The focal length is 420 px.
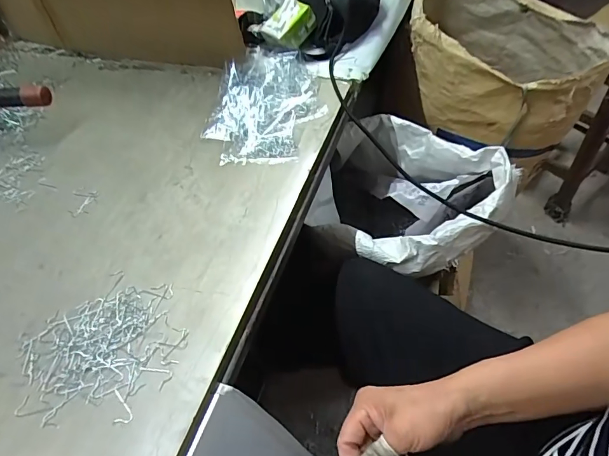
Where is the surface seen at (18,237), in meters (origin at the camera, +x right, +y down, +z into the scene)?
(-0.327, 0.011, 0.481)

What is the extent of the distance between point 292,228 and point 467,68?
0.516m

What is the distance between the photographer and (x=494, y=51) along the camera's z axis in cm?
99.3

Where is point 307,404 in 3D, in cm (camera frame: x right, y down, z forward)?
(0.8, 41.9, 100.0)

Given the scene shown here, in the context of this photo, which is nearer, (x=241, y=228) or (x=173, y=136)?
(x=241, y=228)

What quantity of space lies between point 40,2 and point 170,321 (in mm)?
641

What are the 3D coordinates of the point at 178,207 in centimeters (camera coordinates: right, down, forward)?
(-14.6, -2.4, 49.0)

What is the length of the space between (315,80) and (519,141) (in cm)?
45.6

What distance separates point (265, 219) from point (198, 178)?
0.367ft

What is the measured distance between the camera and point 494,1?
3.055 feet

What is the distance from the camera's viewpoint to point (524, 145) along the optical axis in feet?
2.730

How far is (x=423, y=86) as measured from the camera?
0.848 m

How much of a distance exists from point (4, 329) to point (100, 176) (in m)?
0.211

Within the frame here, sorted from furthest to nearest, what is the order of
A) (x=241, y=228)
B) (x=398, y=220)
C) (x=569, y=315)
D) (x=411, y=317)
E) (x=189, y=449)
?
1. (x=569, y=315)
2. (x=398, y=220)
3. (x=411, y=317)
4. (x=241, y=228)
5. (x=189, y=449)

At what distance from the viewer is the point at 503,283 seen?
1226 mm

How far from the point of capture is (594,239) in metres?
1.334

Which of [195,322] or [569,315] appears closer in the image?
[195,322]

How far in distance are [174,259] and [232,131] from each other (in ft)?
0.660

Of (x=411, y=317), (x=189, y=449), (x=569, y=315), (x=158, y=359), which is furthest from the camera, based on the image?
(x=569, y=315)

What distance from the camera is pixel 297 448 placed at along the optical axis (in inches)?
14.90

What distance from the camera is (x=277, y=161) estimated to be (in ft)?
1.693

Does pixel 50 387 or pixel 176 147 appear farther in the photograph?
pixel 176 147

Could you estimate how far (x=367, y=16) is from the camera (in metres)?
0.689
